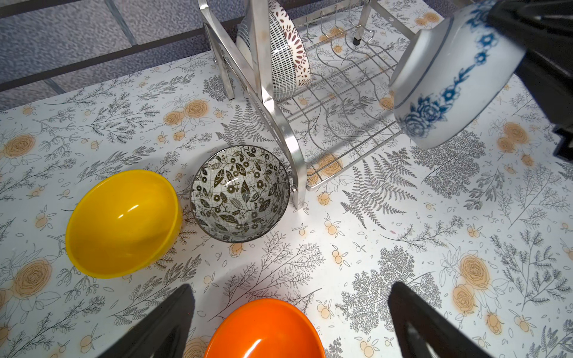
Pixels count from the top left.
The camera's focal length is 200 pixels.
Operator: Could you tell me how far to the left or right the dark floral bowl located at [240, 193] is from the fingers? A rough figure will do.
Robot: Left 71 mm.
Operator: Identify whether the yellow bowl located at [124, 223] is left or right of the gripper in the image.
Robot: Left.
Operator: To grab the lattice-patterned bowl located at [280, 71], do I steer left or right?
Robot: Left.
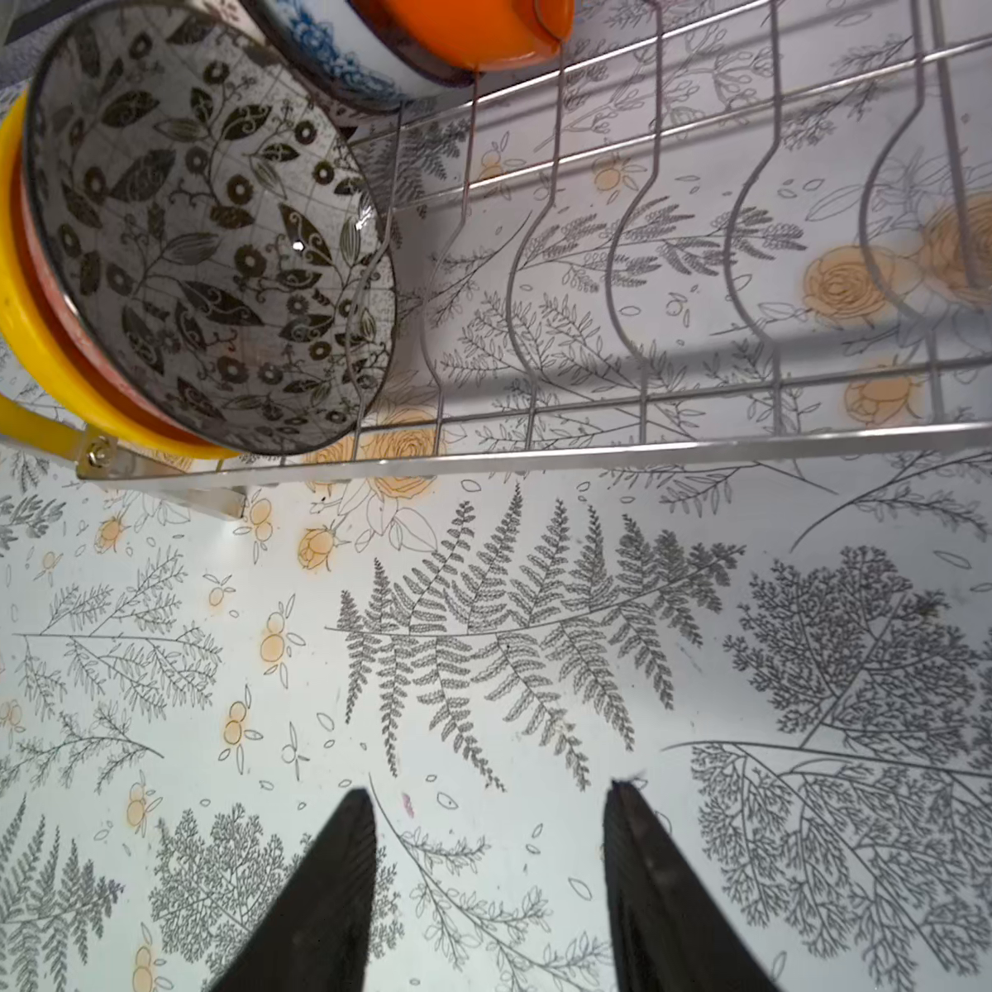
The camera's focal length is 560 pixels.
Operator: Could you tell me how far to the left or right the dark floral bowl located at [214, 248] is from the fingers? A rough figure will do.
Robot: Left 100 mm.
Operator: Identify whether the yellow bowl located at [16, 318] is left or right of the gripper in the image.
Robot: Left.
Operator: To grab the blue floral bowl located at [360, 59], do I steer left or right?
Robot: Left.
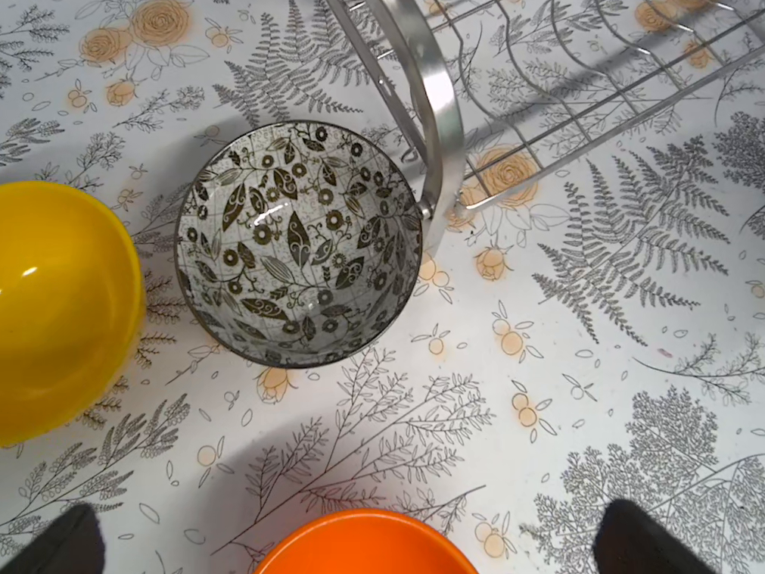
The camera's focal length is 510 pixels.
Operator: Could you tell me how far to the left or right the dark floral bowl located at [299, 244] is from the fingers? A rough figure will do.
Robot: Left 26 mm.
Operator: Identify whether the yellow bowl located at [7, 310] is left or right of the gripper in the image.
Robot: Left.
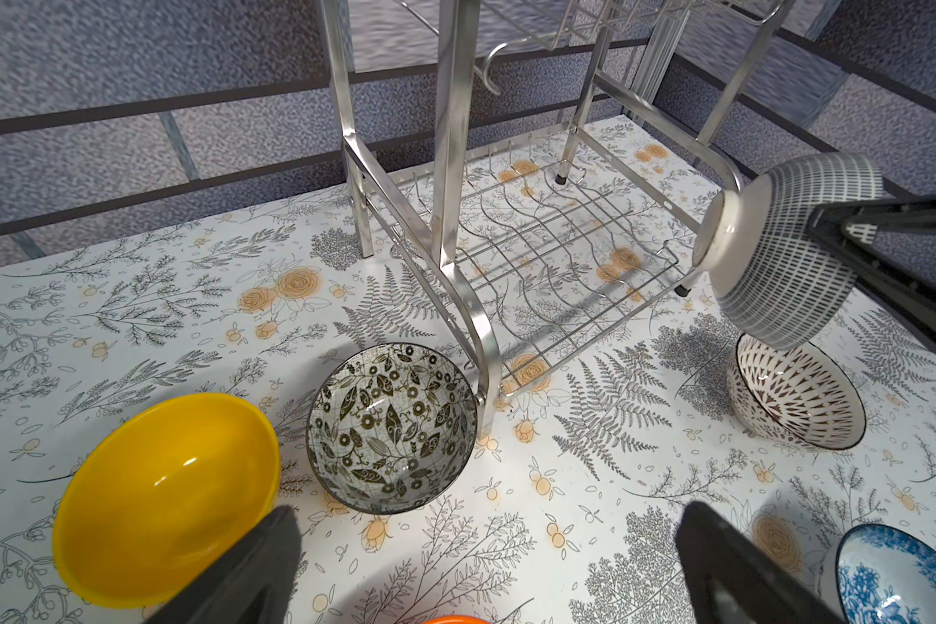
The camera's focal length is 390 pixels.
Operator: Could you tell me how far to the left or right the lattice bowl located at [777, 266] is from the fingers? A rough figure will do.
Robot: Right 151 mm.
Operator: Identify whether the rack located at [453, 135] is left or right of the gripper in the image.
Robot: Left.
